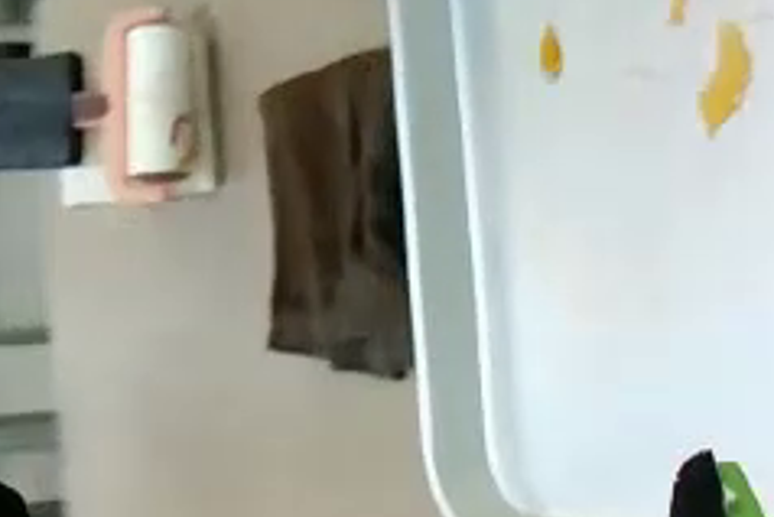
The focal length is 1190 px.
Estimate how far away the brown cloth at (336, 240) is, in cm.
65.8
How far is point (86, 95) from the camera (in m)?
0.828
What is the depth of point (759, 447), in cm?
39.0
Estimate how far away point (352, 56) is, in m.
0.643
